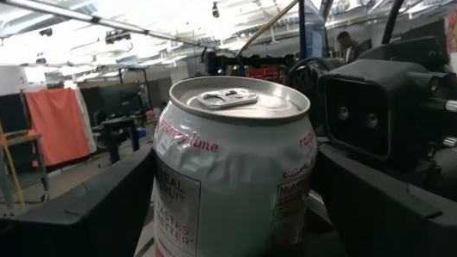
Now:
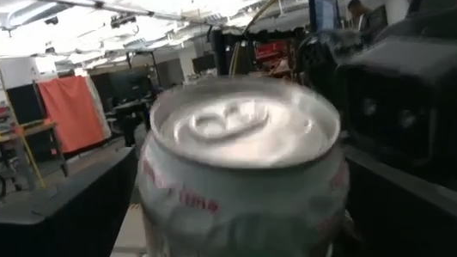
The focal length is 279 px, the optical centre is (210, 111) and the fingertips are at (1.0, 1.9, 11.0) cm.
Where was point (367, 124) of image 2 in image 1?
[341, 128]
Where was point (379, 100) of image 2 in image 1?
[350, 107]
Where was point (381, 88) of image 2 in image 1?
[352, 96]
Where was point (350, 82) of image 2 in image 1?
[328, 91]
